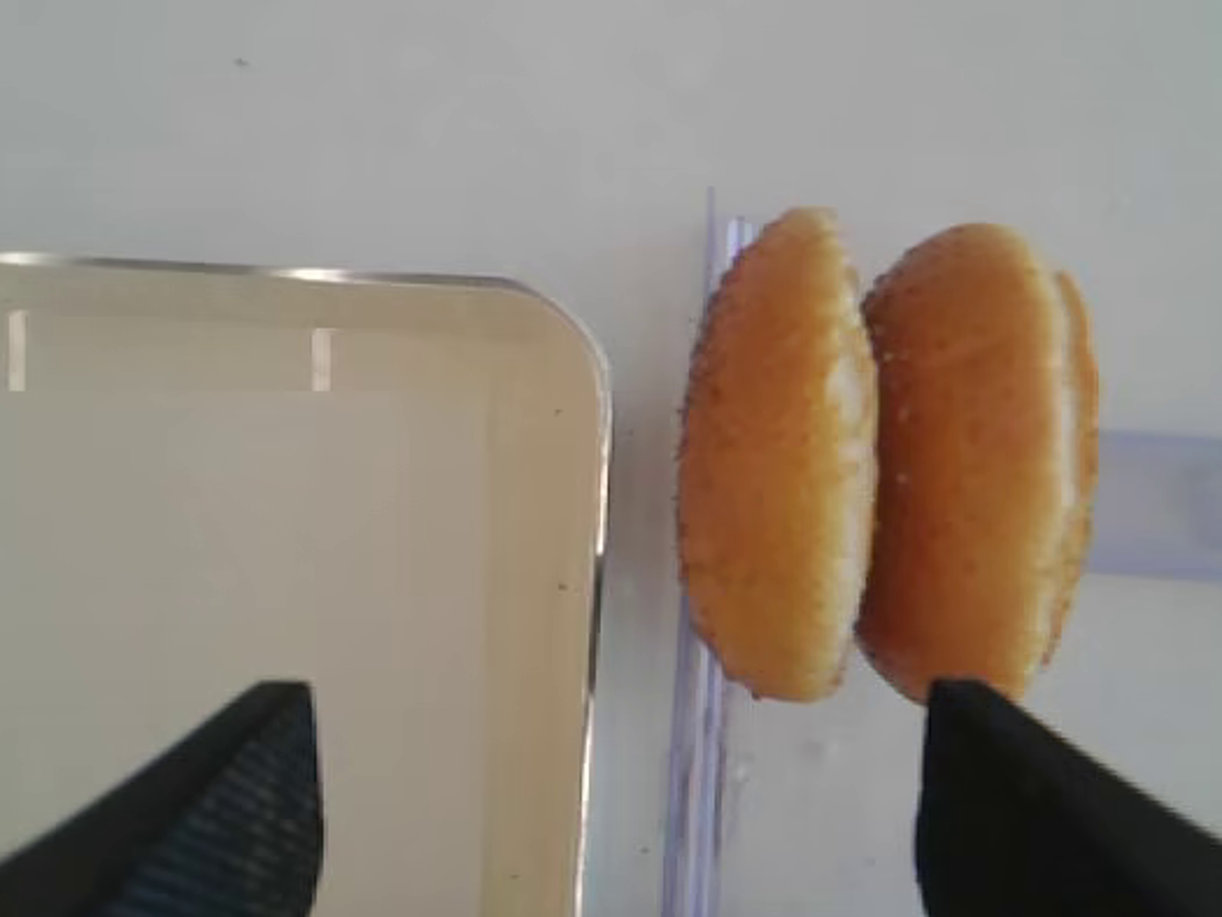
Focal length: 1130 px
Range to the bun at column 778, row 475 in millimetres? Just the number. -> 176
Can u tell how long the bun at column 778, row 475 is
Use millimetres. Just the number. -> 85
